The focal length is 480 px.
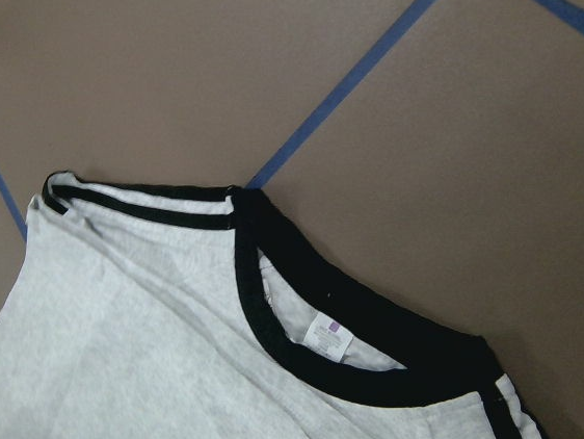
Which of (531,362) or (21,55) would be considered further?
(21,55)

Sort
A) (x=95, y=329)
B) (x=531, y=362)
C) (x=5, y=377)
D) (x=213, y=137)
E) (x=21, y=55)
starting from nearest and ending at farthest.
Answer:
1. (x=531, y=362)
2. (x=213, y=137)
3. (x=95, y=329)
4. (x=5, y=377)
5. (x=21, y=55)

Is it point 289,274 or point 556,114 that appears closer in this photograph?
point 556,114

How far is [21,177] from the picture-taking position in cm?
44.7

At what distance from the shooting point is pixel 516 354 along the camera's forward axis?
0.805 feet

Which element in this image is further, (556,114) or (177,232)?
(177,232)

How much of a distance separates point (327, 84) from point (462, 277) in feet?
0.476

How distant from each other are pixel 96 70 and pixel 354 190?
0.266 meters

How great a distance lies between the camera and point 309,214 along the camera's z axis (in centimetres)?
30.6

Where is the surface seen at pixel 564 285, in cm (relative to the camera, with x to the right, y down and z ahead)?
(13.4, 3.2, 23.9)

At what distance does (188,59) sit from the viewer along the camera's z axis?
1.205 ft

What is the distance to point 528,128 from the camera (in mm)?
254

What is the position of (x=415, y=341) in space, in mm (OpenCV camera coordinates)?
(68, 67, 266)

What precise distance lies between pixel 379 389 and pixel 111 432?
0.700 ft

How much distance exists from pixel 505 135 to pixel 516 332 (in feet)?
0.336

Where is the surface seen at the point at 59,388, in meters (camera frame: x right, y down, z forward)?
(-0.192, 0.139, 0.390)

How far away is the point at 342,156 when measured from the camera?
30.0 centimetres

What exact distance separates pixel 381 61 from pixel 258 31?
9.8 cm

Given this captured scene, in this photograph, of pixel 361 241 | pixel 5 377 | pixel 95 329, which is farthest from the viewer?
pixel 5 377

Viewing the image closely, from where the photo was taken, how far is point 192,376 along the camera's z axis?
32.9 cm

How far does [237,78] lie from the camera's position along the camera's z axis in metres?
0.344

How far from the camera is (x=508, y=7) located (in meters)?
0.265

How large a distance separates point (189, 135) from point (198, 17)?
3.66 inches
